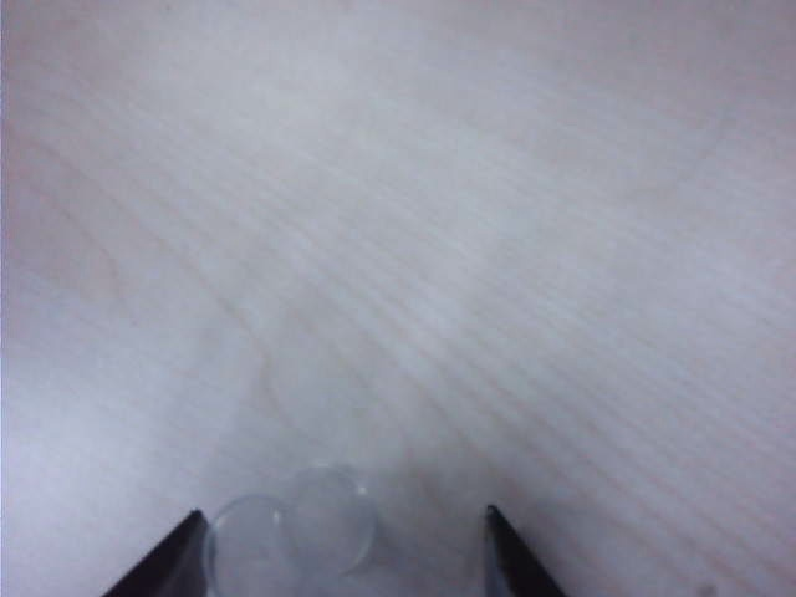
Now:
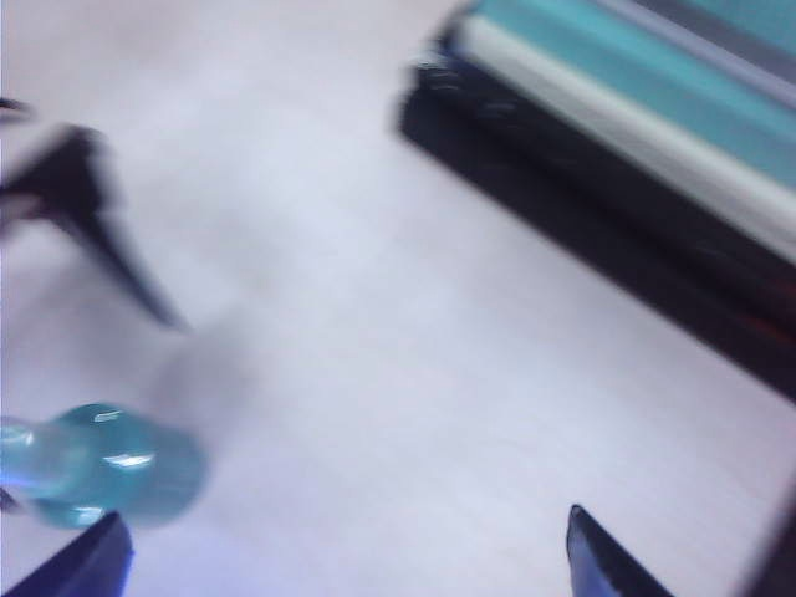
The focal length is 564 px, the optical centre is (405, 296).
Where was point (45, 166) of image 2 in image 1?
moved
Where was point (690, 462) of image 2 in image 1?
out of view
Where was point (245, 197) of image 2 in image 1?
out of view
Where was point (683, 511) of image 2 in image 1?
out of view
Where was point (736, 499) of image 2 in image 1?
out of view
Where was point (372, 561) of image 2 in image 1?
[316, 287]
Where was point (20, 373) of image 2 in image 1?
out of view
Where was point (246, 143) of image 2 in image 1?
out of view
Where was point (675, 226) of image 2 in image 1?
out of view
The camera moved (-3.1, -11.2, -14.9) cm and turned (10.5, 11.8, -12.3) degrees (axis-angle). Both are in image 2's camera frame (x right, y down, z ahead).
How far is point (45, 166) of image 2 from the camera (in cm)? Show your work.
Match in image 1: it moved, so can't triangulate
Depth: about 21.5 cm
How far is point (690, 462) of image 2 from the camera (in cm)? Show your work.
Match in image 1: out of view, so can't triangulate
Depth: about 28.1 cm
